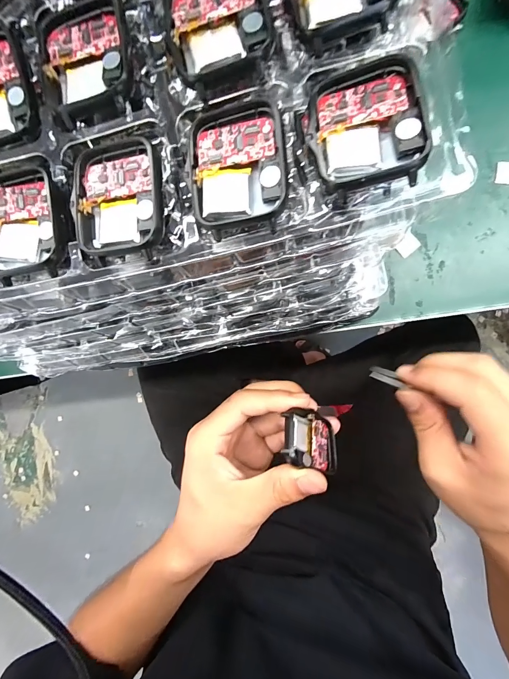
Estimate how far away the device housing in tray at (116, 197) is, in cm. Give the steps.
Endpoints: (117, 141), (117, 256)
Actual size ≈ 4.7 cm
Size in the image = 256 − 141 = 115 px
Focal length ≈ 310 px
Distance = focal length × actual size ÷ size in the image = 310 × 4.7 ÷ 115 = 12.7 cm
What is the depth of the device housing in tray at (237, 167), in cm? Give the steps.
Endpoints: (235, 105), (235, 227)
Actual size ≈ 4.6 cm
Size in the image = 227 − 105 = 122 px
Distance = focal length × actual size ÷ size in the image = 310 × 4.6 ÷ 122 = 11.7 cm
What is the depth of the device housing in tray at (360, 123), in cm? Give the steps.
Endpoints: (368, 64), (368, 184)
Actual size ≈ 4.3 cm
Size in the image = 184 − 64 = 120 px
Distance = focal length × actual size ÷ size in the image = 310 × 4.3 ÷ 120 = 11.1 cm
